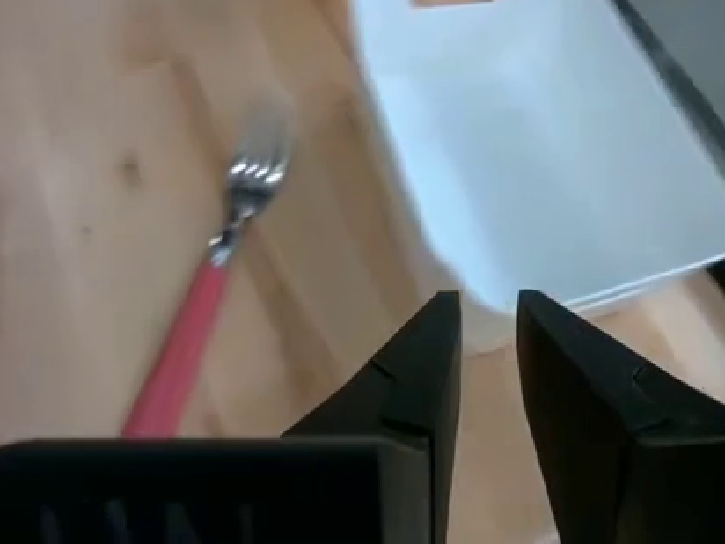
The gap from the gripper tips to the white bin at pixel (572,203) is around 23 cm.
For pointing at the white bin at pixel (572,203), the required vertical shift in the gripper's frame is down.
